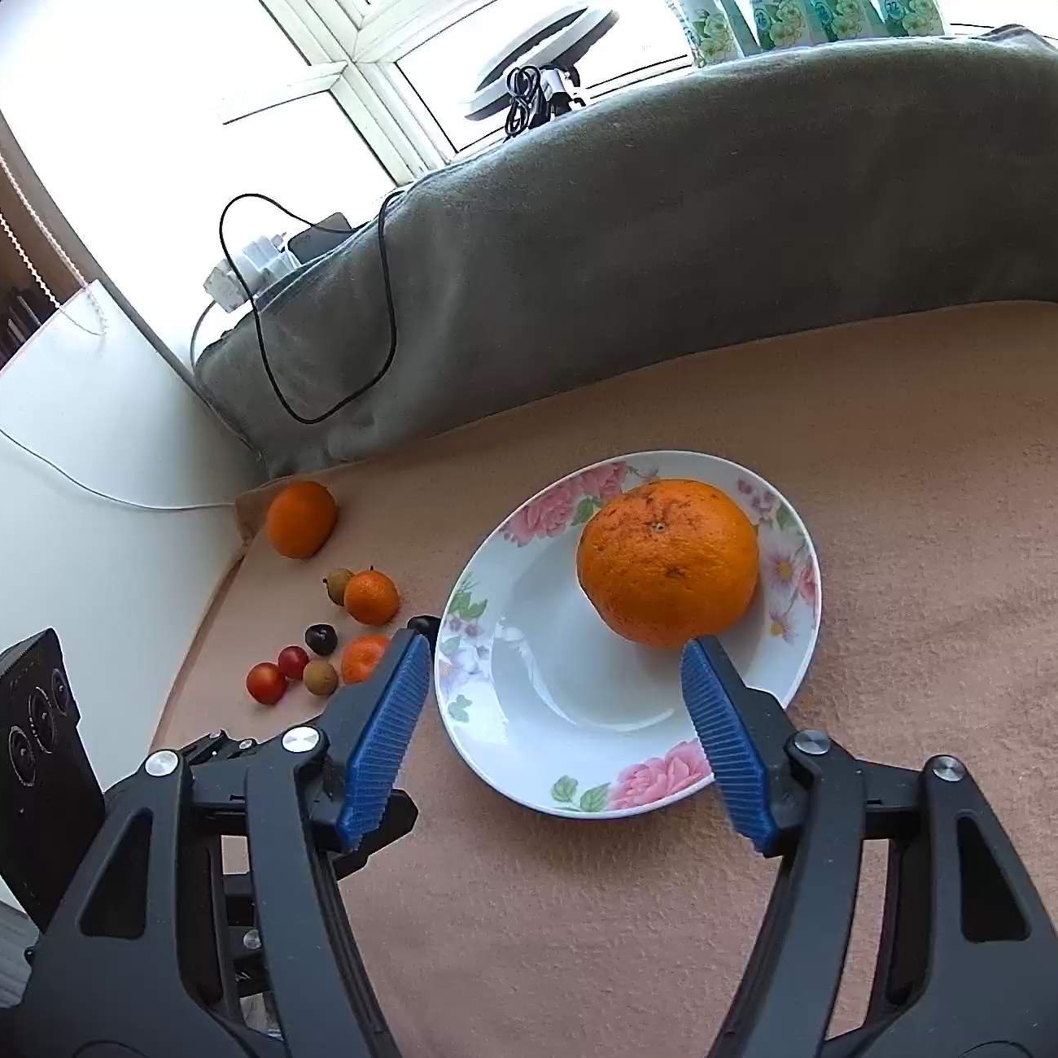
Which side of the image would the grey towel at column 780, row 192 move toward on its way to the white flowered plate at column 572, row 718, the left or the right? Left.
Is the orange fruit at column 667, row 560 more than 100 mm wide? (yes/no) No.
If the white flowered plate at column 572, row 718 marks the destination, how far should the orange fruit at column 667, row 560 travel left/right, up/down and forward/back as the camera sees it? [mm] Left: 32 mm; down: 74 mm; forward: 33 mm.
